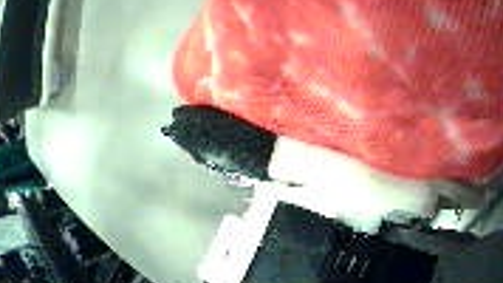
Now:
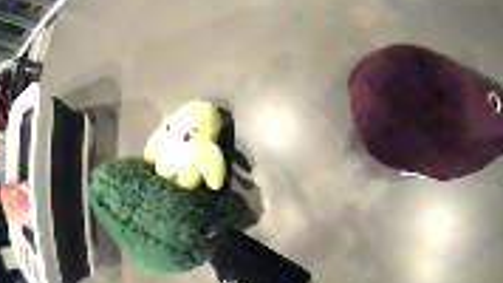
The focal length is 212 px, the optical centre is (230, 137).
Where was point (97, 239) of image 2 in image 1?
[62, 51]
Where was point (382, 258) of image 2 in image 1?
out of view
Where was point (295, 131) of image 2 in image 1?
out of view
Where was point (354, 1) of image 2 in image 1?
out of view
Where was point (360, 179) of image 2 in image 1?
out of view
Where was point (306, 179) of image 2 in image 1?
out of view
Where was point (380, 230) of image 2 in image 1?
out of view
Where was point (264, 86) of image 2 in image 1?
out of view
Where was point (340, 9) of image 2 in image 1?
out of view
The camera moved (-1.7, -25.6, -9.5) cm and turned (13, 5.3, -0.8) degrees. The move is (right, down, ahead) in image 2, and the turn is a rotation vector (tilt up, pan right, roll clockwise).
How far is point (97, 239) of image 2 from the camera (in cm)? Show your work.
Same point in image 1: (62, 51)
Lens distortion: too large to triangulate
Estimated depth ≈ 33.6 cm
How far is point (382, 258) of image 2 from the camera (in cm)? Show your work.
Same point in image 1: out of view, so can't triangulate
Estimated depth ≈ 14.9 cm
